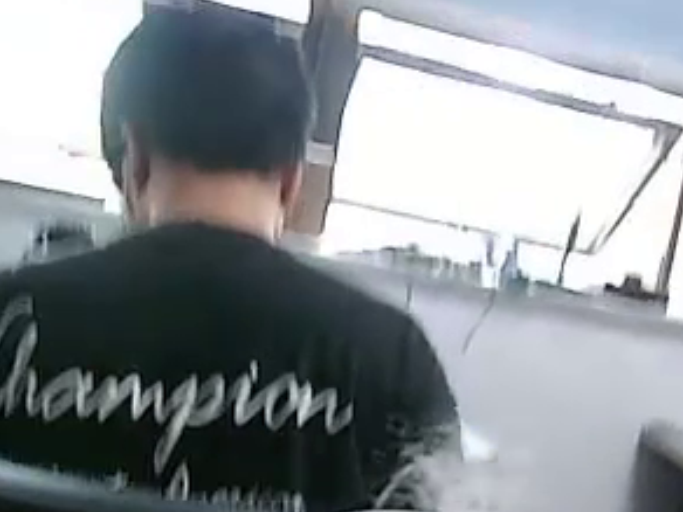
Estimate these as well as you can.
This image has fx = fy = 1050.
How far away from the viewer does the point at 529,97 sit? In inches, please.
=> Around 87.3 inches.
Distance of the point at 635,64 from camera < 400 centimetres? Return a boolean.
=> True
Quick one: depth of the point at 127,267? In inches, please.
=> Around 33.1 inches.
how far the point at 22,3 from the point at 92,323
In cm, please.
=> Somewhere around 140.3 centimetres.
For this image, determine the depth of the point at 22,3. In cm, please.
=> 205.9 centimetres, roughly.
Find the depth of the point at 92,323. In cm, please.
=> Roughly 81.4 centimetres from the viewpoint.
